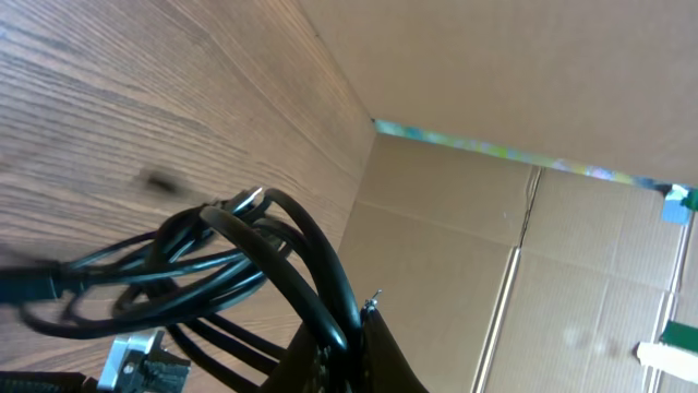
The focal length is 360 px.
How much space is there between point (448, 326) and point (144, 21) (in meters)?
0.845

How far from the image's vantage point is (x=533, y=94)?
59.8 cm

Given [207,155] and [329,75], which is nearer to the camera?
[207,155]

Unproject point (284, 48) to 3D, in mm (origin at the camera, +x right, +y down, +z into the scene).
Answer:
(-106, -239, 569)

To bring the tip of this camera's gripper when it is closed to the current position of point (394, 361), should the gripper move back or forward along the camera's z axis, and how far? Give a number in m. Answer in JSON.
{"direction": "back", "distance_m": 0.032}

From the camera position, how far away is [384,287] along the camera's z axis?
3.090ft

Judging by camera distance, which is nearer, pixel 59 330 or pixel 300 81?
pixel 59 330

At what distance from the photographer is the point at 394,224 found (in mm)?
974

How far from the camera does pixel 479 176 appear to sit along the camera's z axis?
92.9 cm

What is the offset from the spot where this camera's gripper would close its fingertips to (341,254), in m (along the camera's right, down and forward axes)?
(-0.022, 0.128, 0.905)

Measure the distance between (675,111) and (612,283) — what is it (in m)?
0.424

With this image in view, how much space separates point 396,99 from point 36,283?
693 mm

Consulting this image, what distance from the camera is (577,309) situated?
0.791 m

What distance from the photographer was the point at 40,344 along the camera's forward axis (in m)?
0.347

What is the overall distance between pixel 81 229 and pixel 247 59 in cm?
30.0

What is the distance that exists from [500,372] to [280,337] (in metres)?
0.512

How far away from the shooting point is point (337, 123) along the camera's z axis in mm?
807

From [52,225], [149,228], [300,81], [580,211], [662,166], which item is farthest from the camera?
[580,211]

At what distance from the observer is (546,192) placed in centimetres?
86.7

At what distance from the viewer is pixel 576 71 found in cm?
50.8

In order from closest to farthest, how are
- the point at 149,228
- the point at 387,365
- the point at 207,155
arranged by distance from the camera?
the point at 387,365
the point at 149,228
the point at 207,155

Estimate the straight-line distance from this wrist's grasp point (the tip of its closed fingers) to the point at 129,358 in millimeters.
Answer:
206

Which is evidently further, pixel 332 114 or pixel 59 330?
pixel 332 114

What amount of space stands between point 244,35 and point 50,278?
36.6 cm

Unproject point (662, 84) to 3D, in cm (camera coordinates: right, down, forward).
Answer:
(42.5, -15.3, 47.7)

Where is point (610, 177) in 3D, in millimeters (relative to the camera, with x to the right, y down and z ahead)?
(602, -46, 813)

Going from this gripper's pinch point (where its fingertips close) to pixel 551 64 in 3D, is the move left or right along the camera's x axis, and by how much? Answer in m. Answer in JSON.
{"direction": "right", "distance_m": 0.295}
